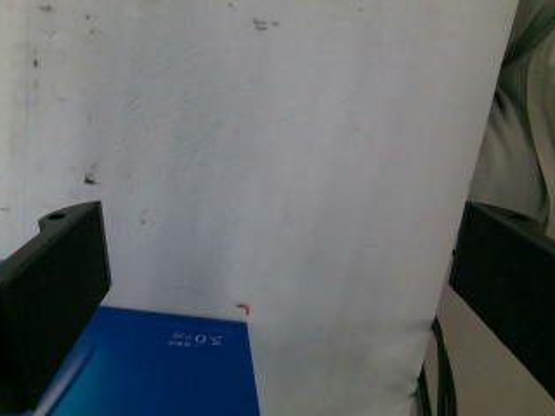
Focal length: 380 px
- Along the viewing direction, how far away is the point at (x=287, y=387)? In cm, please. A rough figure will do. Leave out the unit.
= 29
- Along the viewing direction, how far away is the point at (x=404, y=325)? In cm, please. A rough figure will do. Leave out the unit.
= 29
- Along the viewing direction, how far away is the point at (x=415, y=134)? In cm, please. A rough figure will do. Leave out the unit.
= 26
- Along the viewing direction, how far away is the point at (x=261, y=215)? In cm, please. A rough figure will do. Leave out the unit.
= 26
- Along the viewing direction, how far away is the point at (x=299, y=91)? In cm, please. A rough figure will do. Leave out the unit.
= 24
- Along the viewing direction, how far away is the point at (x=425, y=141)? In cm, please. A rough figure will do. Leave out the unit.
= 27
